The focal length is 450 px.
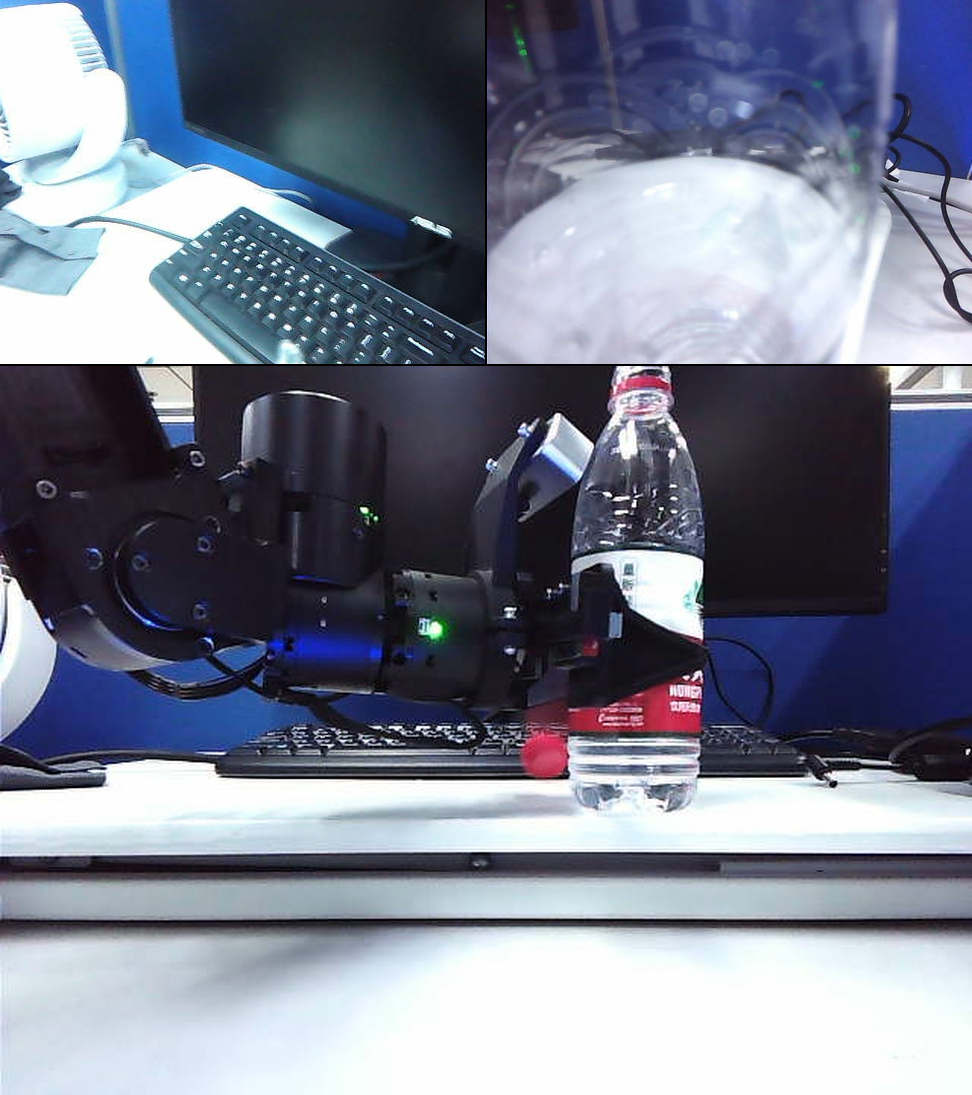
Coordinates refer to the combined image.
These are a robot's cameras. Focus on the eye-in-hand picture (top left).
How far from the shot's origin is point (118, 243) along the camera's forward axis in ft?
1.838

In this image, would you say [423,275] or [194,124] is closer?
[423,275]

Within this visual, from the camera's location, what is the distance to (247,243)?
0.503 m

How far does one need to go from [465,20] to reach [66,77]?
1.578ft

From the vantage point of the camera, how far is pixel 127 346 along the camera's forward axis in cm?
42.5

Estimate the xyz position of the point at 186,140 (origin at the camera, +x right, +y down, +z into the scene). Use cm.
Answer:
(-9.8, -7.2, 78.3)

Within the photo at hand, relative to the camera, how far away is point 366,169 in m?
0.369

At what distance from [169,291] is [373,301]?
20.5 centimetres

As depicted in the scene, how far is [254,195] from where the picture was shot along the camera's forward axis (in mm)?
654

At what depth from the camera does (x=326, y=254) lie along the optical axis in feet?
1.565

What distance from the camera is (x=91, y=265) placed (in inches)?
20.62

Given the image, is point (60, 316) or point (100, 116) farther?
point (100, 116)

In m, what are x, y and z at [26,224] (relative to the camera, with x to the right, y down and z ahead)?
(-0.253, 0.050, 0.542)

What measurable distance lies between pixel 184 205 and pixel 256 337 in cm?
26.9

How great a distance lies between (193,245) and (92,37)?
13.05 inches

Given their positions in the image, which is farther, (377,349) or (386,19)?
(377,349)

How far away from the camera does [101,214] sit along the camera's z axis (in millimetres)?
615
